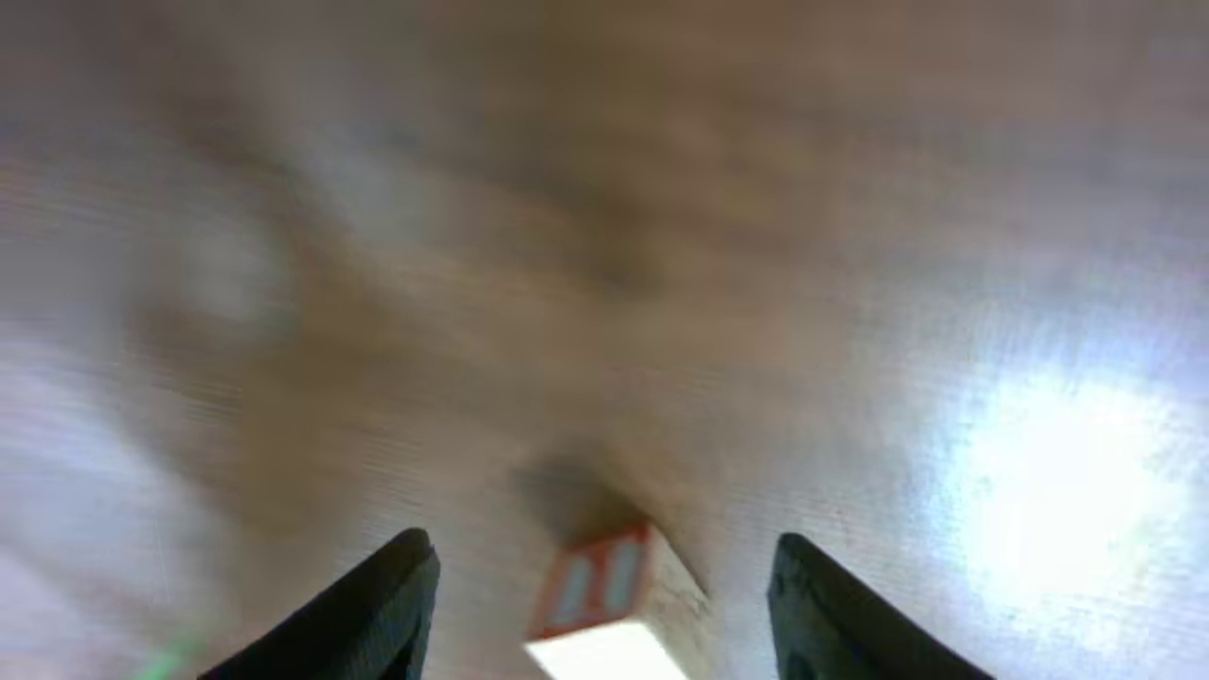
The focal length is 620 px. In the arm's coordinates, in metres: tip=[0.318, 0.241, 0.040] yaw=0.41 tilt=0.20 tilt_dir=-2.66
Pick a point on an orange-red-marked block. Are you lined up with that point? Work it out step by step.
Orange-red-marked block: pixel (609, 595)
Spot straight below the gripper: (642, 404)
Offset right in the image ≈ -0.003 m
Offset up in the image ≈ -0.038 m
Image right, in the arm's axes = (cos(yaw), sin(yaw)) = (cos(0.41), sin(0.41)) = (0.917, 0.399)
Image up, in the arm's axes = (-sin(yaw), cos(yaw)) = (-0.399, 0.917)
Move = offset right × image right + offset up × image up = -0.003 × (0.917, 0.399) + (-0.038) × (-0.399, 0.917) = (0.012, -0.036) m
Target = tip + move = (0.318, 0.241) + (0.012, -0.036) = (0.330, 0.205) m
Length of the move = √(0.012² + (-0.036)²) = 0.038 m
Lined up (within 0.02 m)? 0.038 ≥ 0.02, so no
